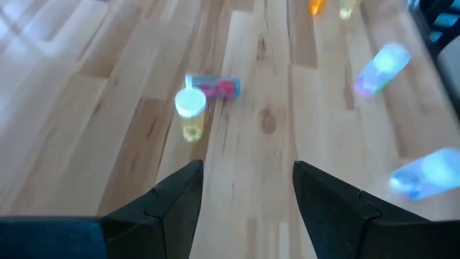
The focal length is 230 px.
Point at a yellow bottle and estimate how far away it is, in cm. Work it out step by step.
Position in the image: (190, 97)
Endpoints: (180, 115), (204, 115)
Apparent span = 204 - 180 = 24 px
Physical span ≈ 2.2 cm
Depth = focal length × physical span / apparent span = 230 × 2.2 / 24 = 21.1 cm
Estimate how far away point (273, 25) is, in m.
0.365
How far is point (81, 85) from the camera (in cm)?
27.3
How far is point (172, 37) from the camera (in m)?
0.329
